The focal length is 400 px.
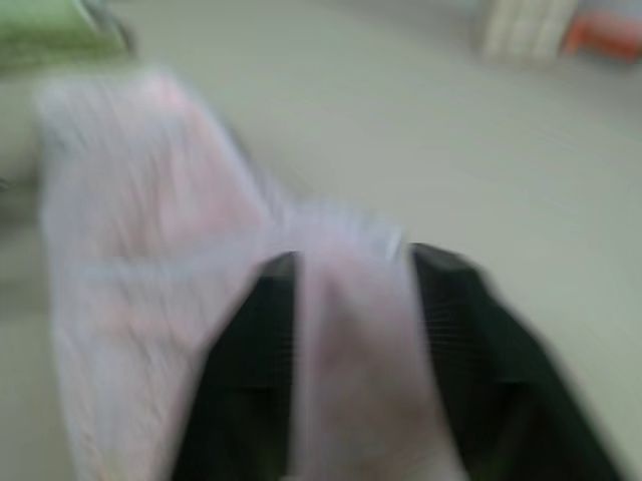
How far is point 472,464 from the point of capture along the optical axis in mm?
68

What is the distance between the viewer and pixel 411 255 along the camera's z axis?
3.89 inches

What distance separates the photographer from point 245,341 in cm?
6.8

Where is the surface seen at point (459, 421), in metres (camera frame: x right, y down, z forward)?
(0.026, 0.033, 0.071)

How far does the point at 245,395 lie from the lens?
0.202 ft

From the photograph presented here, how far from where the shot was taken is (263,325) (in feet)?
0.231

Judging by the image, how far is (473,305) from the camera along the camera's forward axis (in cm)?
7.0

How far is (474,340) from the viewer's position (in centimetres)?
6.8

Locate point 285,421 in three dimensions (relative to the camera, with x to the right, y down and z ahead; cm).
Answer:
(-0.5, 3.1, 6.7)

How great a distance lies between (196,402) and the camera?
6.1 centimetres

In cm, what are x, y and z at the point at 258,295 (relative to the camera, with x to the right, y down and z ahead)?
(-1.1, 1.1, 7.8)

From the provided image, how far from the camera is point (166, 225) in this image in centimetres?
18.9
